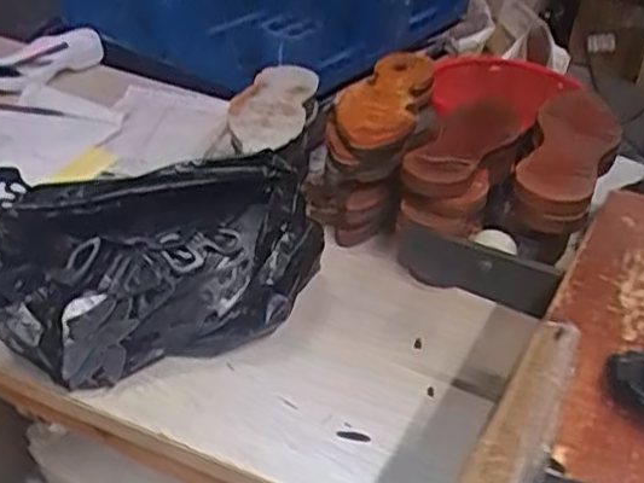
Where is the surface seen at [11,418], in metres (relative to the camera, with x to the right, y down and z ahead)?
(-0.543, 0.310, 1.427)

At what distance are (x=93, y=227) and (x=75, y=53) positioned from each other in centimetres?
75.5

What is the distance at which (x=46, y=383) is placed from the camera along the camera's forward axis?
812mm

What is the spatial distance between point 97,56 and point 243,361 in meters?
0.852

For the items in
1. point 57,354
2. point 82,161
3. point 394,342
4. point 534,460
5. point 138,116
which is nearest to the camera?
point 534,460

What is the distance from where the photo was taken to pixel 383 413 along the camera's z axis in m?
0.807

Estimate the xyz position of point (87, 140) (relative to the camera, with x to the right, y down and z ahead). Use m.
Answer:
(-0.361, -0.156, 1.253)

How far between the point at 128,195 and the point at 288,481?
0.346 m

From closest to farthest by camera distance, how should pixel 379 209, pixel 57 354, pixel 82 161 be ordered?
pixel 57 354 < pixel 379 209 < pixel 82 161

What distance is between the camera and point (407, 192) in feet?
3.230

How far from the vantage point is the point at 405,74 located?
1208 millimetres

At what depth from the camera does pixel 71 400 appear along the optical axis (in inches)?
31.71

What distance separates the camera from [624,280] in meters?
0.679

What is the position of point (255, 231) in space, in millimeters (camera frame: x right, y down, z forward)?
(-71, -11, 858)

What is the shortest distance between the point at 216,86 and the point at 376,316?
0.771 meters

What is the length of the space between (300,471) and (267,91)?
62.1cm

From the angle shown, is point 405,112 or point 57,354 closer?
point 57,354

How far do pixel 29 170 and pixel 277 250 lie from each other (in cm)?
48.4

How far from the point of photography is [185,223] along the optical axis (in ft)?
2.834

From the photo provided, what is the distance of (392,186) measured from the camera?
99.0 cm

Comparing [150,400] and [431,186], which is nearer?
[150,400]

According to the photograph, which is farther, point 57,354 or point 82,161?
point 82,161

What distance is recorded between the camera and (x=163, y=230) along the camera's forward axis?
33.82 inches
